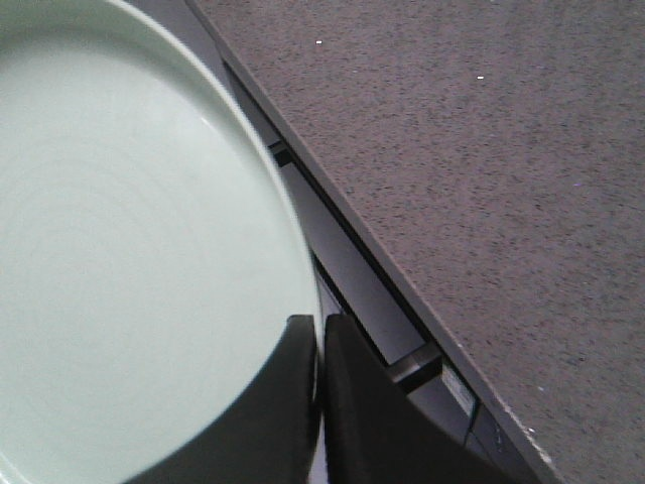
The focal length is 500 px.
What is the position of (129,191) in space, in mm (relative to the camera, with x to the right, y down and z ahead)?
(-57, -10, 150)

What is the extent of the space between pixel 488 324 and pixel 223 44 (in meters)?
0.470

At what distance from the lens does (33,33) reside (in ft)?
0.497

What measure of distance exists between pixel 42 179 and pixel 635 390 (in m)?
0.347

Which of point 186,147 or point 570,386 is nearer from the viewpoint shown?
point 186,147

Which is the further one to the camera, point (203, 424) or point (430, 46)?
point (430, 46)

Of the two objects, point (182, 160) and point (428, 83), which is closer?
point (182, 160)

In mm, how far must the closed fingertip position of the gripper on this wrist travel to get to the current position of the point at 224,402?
46

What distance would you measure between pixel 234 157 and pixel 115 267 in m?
0.052

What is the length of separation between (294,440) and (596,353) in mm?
327

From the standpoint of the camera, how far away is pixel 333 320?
0.113 meters

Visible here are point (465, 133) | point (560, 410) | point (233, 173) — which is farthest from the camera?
point (465, 133)

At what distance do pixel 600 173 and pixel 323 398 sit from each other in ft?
1.277

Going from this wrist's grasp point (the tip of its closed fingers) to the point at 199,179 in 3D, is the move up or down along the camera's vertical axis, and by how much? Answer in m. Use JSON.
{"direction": "up", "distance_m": 0.043}

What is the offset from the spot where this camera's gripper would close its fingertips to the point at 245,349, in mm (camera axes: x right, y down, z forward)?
(-22, 7, 25)

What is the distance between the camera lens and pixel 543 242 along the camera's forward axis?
1.260 ft

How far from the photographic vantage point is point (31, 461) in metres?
0.168

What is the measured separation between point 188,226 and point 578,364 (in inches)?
11.50

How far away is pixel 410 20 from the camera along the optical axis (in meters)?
0.577

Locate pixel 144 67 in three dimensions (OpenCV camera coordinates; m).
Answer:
(-0.051, -0.045, 0.145)

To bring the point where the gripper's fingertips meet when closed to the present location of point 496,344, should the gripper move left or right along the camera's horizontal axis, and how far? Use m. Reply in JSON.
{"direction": "right", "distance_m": 0.122}

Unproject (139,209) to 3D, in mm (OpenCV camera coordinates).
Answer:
(-54, -4, 150)

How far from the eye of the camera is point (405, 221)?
16.42 inches

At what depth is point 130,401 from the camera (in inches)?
6.15

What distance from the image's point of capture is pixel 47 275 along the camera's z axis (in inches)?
6.35

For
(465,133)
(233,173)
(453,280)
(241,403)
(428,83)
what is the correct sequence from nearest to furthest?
(241,403) < (233,173) < (453,280) < (465,133) < (428,83)

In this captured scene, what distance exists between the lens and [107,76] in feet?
0.487
